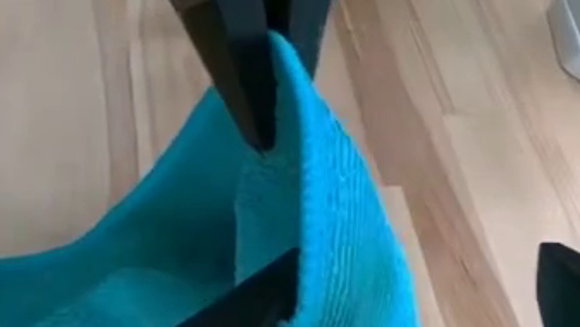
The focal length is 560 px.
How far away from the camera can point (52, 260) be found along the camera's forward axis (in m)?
0.21

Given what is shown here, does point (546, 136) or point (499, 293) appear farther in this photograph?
point (546, 136)

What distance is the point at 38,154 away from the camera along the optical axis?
258 mm

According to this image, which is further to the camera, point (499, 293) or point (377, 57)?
point (377, 57)

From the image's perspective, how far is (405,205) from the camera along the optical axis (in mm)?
295

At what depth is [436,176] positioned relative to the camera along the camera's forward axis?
1.024 feet

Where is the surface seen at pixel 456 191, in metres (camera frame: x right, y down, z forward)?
(0.096, 0.016, 0.310)

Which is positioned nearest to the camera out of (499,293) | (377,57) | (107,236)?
(107,236)

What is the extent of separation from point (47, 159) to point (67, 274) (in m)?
0.07

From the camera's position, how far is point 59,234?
0.791 feet

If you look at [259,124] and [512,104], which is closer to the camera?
[259,124]

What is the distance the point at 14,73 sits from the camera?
0.905ft

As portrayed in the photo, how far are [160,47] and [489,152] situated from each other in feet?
0.65

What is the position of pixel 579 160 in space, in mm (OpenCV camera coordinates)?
(196, -2, 354)

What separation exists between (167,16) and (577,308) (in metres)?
0.28

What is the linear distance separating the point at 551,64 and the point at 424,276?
0.22m

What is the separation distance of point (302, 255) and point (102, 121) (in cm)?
20.3

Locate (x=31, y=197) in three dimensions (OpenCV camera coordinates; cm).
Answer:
(-10.4, 1.4, 24.7)

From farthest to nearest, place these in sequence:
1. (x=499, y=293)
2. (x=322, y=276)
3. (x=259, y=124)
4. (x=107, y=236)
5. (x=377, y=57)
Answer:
(x=377, y=57) > (x=499, y=293) > (x=107, y=236) > (x=259, y=124) > (x=322, y=276)

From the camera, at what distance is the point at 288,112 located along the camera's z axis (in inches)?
5.08

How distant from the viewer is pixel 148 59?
0.30 metres

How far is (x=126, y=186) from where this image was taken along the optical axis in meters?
0.26

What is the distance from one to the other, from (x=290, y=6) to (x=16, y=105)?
7.23 inches
